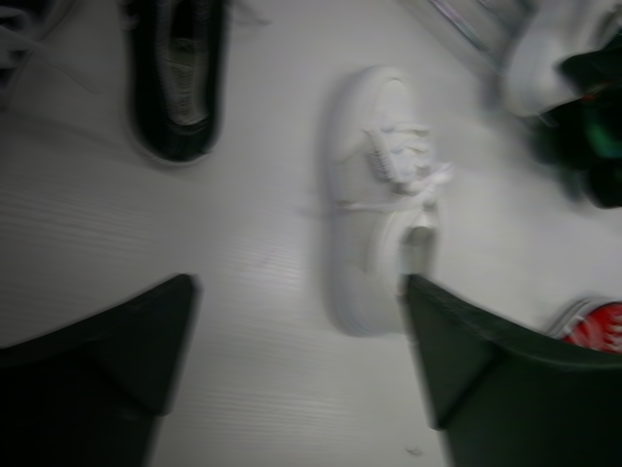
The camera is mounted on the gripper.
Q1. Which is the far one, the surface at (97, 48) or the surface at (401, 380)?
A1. the surface at (401, 380)

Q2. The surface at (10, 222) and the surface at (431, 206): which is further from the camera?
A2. the surface at (431, 206)

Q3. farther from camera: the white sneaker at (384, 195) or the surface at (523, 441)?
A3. the white sneaker at (384, 195)

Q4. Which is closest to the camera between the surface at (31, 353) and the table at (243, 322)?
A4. the surface at (31, 353)

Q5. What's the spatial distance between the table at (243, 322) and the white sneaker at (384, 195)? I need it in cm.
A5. roughly 15 centimeters

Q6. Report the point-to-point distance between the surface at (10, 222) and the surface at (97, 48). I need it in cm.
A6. roughly 13 centimeters

